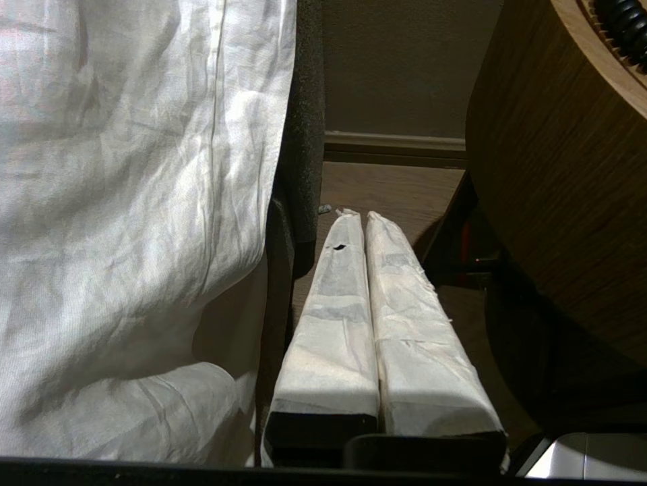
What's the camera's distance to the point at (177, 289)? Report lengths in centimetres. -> 18.3 cm.
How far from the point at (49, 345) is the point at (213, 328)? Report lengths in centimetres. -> 16.0 cm.
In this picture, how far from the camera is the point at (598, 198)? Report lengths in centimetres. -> 24.0 cm.
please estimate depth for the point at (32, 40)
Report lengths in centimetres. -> 14.2 cm.
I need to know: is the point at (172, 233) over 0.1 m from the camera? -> Yes.
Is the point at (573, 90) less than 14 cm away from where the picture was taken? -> No.
